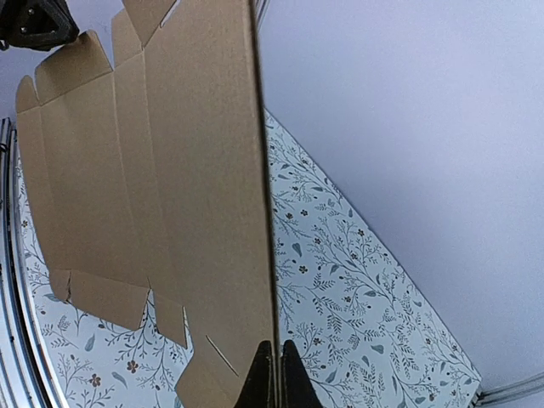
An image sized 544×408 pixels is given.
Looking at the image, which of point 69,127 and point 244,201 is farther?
point 69,127

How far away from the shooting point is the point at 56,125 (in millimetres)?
289

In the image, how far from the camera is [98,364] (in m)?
0.324

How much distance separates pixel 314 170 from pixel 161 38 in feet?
2.000

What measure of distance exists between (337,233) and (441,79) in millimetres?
392

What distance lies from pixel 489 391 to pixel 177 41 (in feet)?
2.836

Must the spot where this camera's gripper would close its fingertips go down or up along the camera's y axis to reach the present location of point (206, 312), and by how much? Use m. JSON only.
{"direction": "down", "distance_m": 0.024}

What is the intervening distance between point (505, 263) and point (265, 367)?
0.571 meters

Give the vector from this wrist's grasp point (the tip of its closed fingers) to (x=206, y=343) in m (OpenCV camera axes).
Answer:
(-0.056, 0.064, 0.122)

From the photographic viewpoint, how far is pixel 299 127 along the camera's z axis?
0.787m

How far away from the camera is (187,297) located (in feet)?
0.772

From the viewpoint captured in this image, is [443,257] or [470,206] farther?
[443,257]

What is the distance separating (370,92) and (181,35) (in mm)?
534

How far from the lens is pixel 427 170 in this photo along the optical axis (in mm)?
525

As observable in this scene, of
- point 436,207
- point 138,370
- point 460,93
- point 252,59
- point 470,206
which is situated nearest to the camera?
point 252,59

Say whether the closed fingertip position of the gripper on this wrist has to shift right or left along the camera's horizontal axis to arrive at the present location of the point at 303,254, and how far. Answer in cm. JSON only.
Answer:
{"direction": "right", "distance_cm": 5.8}

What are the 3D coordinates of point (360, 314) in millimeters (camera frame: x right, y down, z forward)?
(171, 218, 520)

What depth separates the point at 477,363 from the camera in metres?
0.496

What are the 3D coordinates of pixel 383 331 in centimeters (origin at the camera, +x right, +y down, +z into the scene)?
(21.9, 25.7, 50.8)

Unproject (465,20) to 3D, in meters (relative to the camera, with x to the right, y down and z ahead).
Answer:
(0.339, -0.320, 0.362)

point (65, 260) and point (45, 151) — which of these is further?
point (65, 260)

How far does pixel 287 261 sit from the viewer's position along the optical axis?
0.548m

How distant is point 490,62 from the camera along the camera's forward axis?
35.8 centimetres

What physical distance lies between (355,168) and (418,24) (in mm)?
363

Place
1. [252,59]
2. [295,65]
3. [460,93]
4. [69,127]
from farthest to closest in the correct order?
[295,65]
[460,93]
[69,127]
[252,59]

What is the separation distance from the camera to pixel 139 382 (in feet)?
1.086

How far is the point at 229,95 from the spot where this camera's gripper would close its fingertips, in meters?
0.094
